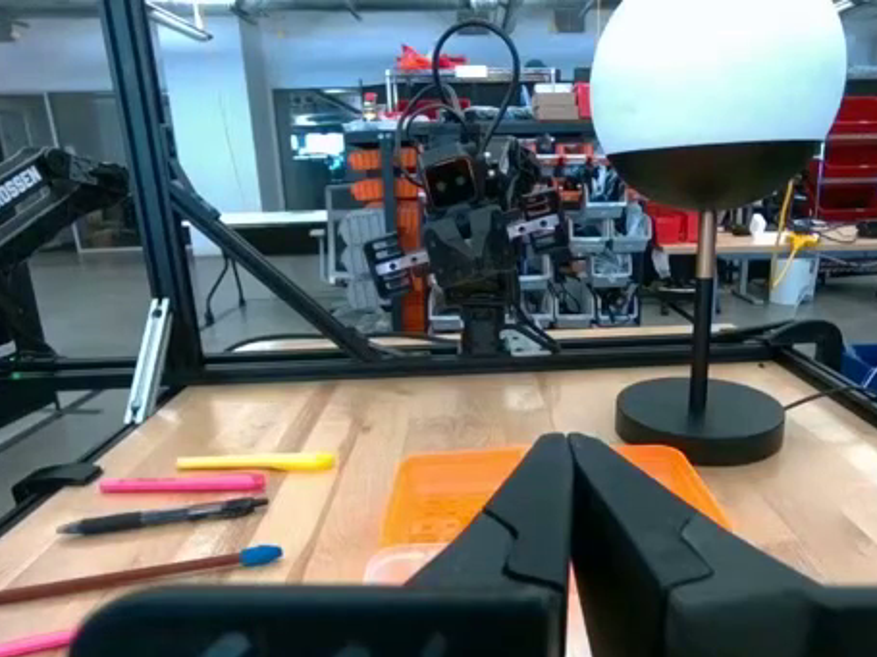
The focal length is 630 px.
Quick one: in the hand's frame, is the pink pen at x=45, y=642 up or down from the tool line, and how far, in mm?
211 mm down.
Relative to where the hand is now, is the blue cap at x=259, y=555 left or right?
Left.
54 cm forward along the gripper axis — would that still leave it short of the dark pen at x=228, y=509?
No.
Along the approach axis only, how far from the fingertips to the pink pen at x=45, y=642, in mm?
163 mm.
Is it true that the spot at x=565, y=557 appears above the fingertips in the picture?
No.
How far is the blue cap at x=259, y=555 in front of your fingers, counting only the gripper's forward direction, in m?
0.235 m.
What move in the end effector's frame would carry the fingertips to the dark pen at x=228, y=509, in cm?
21.6 cm left; 21.8 cm down; 29.5 cm forward.
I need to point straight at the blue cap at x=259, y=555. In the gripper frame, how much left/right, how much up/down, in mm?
170 mm left; 211 mm down.
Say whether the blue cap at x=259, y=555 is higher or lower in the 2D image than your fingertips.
Lower.
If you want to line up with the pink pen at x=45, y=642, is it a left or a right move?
Left.
